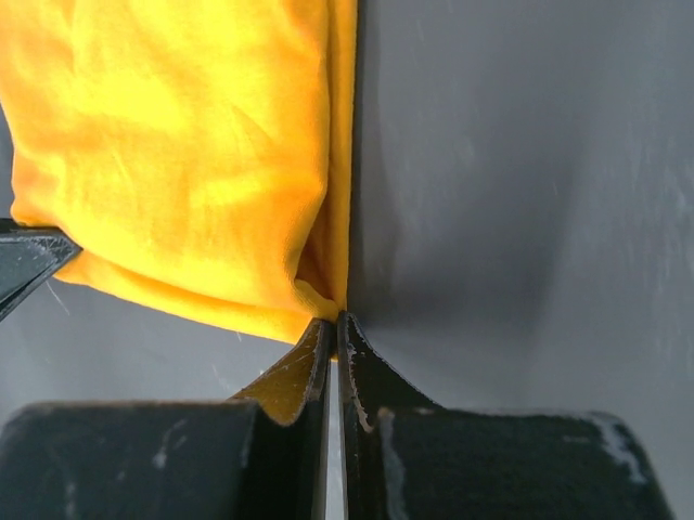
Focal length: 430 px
Please determine whether pixel [447, 454] is closer to the camera than pixel [517, 223]. Return a boolean. True
Figure out the depth difference between pixel [214, 181] and the closer pixel [534, 211]
Measure in centimeters. Digits only. 3
Pixel [501, 243]: less than 26 centimeters from camera? Return a boolean. True
Where along the depth axis is pixel [665, 129], counting from the camera, in centimeters? Digits only. 9
Please determine how far apart pixel [517, 223] and pixel [214, 181] are. Measure in centimeters. Digits only. 9
Pixel [10, 295] is how far from the camera, in centimeters? Digits only. 20
Find the distance between pixel [447, 454] and pixel [501, 243]. Measure in centimeters. Digits only. 10
Distance, pixel [10, 295] to pixel [665, 129], in centimeters? Digits only. 26
